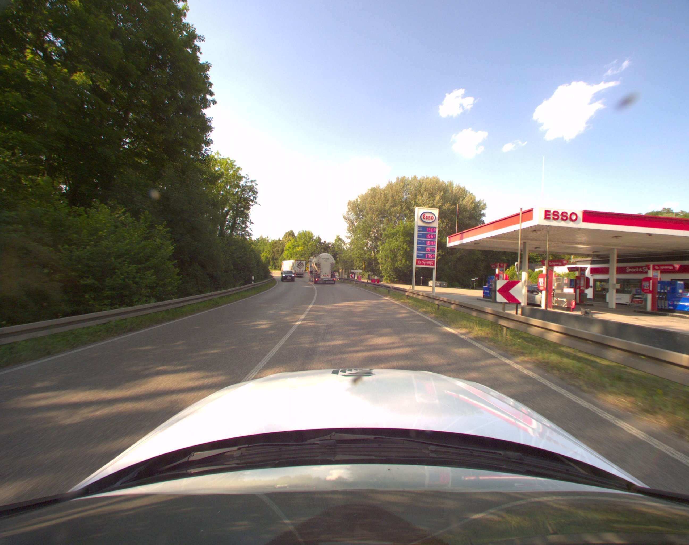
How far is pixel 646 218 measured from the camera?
546 inches

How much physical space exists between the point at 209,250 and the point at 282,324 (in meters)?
11.1

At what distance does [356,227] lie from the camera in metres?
80.0

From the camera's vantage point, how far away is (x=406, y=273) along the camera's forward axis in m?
62.3

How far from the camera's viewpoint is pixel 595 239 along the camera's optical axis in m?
17.2

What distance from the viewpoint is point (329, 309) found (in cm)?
1073

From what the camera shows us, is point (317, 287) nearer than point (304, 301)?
No

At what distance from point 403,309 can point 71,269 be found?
11.0 meters

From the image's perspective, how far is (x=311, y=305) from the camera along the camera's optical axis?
40.1ft

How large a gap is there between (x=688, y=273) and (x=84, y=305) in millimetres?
34873

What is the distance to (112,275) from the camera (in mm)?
8707

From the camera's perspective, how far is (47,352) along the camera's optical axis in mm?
5085

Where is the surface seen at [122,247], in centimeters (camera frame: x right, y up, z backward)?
(-751, 75, -853)

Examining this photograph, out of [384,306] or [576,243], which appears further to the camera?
[576,243]

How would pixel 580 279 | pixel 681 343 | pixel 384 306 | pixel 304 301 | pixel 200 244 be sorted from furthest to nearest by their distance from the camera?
pixel 580 279
pixel 200 244
pixel 304 301
pixel 384 306
pixel 681 343

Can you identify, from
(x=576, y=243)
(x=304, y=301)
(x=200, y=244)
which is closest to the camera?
(x=304, y=301)

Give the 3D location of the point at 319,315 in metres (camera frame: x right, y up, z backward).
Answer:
(-1.09, -1.57, -9.29)

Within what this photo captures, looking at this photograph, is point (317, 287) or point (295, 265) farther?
point (295, 265)

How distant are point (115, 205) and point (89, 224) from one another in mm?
5256

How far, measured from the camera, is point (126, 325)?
6969 millimetres

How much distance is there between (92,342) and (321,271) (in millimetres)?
25330

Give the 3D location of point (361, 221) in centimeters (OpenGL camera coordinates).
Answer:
(338, 1365, -7157)

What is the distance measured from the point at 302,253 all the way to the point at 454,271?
44.4 meters
